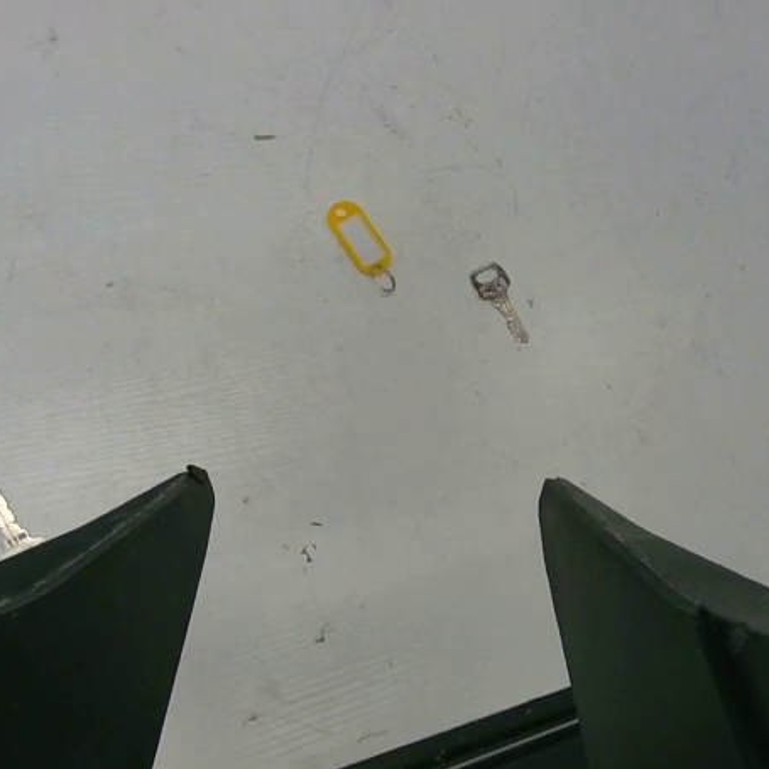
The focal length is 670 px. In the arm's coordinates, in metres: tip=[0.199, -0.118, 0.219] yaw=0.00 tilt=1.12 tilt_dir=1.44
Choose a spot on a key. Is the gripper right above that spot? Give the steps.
Key: at (492, 288)
Going straight down, the gripper lands at: (281, 527)
Error right in the image ~ 0.119 m
Error up in the image ~ 0.145 m
Image right, in the arm's axes = (cos(yaw), sin(yaw)) = (cos(0.00), sin(0.00)) = (1.000, 0.000)
Image up, in the arm's axes = (-sin(yaw), cos(yaw)) = (0.000, 1.000)
Move = error right * image right + error up * image up = 0.119 * (1.000, 0.000) + 0.145 * (0.000, 1.000) = (0.119, 0.145) m
Target = tip + move = (0.199, -0.118) + (0.119, 0.145) = (0.318, 0.027) m
Distance to move = sqrt(0.119**2 + 0.145**2) = 0.188 m
Lined up (within 0.02 m)? 0.188 >= 0.02, so no
